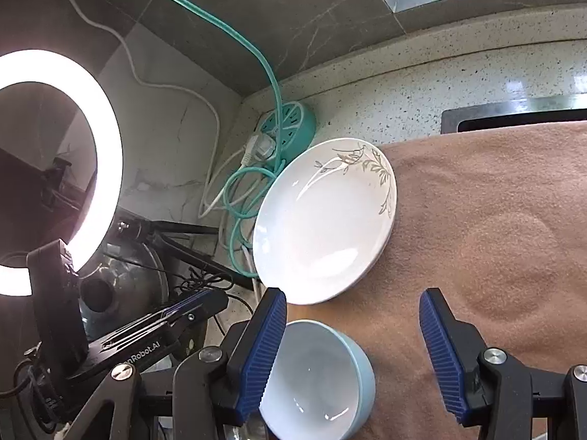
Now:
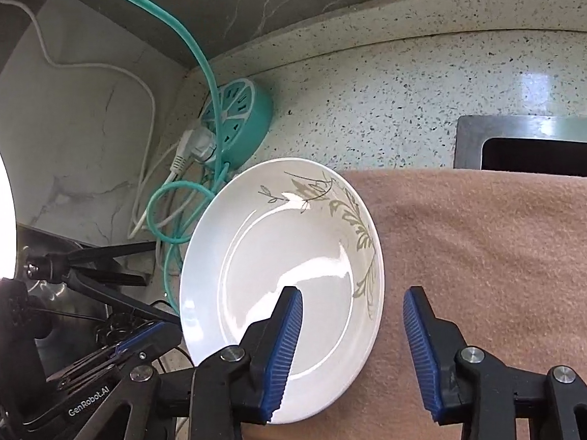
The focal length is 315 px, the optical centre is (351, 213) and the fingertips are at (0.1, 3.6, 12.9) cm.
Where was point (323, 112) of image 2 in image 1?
[353, 120]
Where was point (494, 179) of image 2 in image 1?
[459, 136]
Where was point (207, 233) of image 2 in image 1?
[276, 198]
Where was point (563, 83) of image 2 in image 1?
[510, 80]
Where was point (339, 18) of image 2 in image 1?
[361, 55]
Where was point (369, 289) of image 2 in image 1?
[388, 205]
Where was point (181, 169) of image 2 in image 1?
[249, 163]
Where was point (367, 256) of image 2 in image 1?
[386, 187]
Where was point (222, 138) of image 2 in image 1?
[280, 141]
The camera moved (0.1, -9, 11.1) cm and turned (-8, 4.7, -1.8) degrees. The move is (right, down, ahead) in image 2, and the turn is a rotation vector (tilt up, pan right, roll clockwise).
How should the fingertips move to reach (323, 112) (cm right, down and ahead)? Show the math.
Same point in image 1: (353, 120)
Lens distortion: small
With the camera's turn undone = (353, 120) rotated by (8, -4.7, 1.8) degrees = (330, 69)
Parallax in y = 69 - 112 = -43 px
Pixels from centre = 69 - 213 = -144 px
Depth = (focal length × move down - pixels from centre × move ahead) / parallax = (315 × (-9) - (-144) × 11.1) / (-43) = (-2835 - (-1598.4)) / (-43) = -1236.6 / (-43) = 28.8 cm
Right of the camera ≈ -2.7 cm
Down from the camera ≈ -9.6 cm
From the fingertips = (right, down, depth) - fingertips = (-2.7, -9.6, 28.8) - (0.1, 3.6, 12.9) = (-2.8, -13.2, 15.9) cm
Would closing now pinch that exact spot? no
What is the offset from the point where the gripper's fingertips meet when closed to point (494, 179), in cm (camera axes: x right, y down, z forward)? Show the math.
Same point in image 1: (459, 136)
Lens distortion: small
With the camera's turn undone = (459, 136) rotated by (8, -4.7, 1.8) degrees = (438, 93)
Parallax in y = 93 - 179 = -86 px
Pixels from centre = 93 - 213 = -120 px
Depth = (focal length × move down - pixels from centre × move ahead) / parallax = (315 × (-9) - (-120) × 11.1) / (-86) = (-2835 - (-1332)) / (-86) = -1503 / (-86) = 17.5 cm
Right of the camera ≈ 8.6 cm
Down from the camera ≈ -2.1 cm
From the fingertips = (right, down, depth) - fingertips = (8.6, -2.1, 17.5) - (0.1, 3.6, 12.9) = (8.5, -5.7, 4.6) cm
Would closing now pinch that exact spot? no
